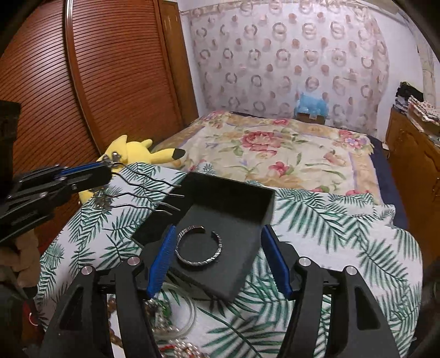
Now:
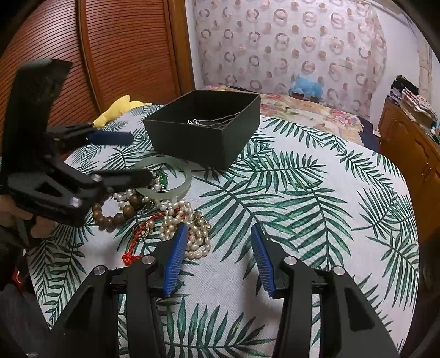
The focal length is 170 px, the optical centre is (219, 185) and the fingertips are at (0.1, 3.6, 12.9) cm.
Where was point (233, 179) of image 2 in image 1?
[240, 315]
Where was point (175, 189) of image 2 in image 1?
[181, 330]
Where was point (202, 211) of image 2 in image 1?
[209, 349]
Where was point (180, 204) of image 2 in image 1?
[187, 346]
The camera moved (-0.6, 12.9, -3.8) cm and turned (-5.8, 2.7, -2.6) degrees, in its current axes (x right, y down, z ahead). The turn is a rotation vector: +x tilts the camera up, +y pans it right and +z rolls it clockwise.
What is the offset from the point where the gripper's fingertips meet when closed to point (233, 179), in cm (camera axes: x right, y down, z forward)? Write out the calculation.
In image 1: (240, 315)
Lens distortion: too large to triangulate
Estimated depth ≈ 19.2 cm
Right of the camera = (x - centre x) · depth / focal length = (233 - 219) · 19.2 / 170 = 1.6 cm
Down from the camera = (y - centre y) · depth / focal length = (179 - 185) · 19.2 / 170 = -0.7 cm
From the fingertips = (right, down, depth) - fingertips = (1.6, -0.7, 19.2) - (0.1, 3.6, 12.9) = (1.5, -4.3, 6.3) cm
If I closed now, would that point be between the fingertips? no
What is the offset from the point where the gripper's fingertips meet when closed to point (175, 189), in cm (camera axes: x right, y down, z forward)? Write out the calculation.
In image 1: (181, 330)
Lens distortion: too large to triangulate
Estimated depth ≈ 18.2 cm
Right of the camera = (x - centre x) · depth / focal length = (175 - 219) · 18.2 / 170 = -4.7 cm
Down from the camera = (y - centre y) · depth / focal length = (189 - 185) · 18.2 / 170 = 0.4 cm
From the fingertips = (right, down, depth) - fingertips = (-4.7, 0.4, 18.2) - (0.1, 3.6, 12.9) = (-4.8, -3.2, 5.3) cm
If I closed now, would that point be between the fingertips? no
